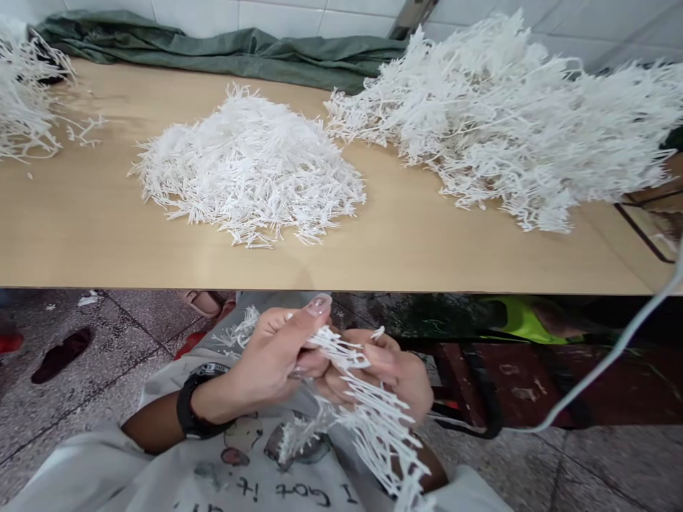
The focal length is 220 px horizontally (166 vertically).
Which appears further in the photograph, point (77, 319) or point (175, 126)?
point (77, 319)

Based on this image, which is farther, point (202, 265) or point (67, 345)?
point (67, 345)

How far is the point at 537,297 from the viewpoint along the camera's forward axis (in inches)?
54.01

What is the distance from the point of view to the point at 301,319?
0.459 ft

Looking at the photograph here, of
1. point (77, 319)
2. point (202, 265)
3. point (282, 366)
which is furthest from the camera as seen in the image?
point (77, 319)

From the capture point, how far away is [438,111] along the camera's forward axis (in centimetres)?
38.3

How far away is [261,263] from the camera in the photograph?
0.25 metres

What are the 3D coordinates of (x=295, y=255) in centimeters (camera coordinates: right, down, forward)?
(-5.4, 0.0, 27.3)

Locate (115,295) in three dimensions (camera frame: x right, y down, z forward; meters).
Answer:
(-0.946, 0.234, 0.696)

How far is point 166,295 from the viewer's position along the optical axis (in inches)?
30.83

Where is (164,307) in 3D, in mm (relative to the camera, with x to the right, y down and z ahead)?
(-728, 301, 761)

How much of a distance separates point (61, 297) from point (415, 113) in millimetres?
1358

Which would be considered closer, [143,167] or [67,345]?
[143,167]

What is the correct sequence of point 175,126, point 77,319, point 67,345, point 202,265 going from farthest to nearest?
point 77,319 → point 67,345 → point 175,126 → point 202,265

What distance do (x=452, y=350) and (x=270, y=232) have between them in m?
0.57

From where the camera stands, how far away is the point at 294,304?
1.240 feet

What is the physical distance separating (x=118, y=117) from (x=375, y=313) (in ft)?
4.08

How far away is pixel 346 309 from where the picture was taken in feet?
3.69

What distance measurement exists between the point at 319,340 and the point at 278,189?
21.0 centimetres

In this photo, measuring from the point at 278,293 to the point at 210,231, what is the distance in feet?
0.63

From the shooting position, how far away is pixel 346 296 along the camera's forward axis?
1.18 metres

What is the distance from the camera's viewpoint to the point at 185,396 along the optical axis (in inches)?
6.32

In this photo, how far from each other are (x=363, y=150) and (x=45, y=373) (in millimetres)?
1316
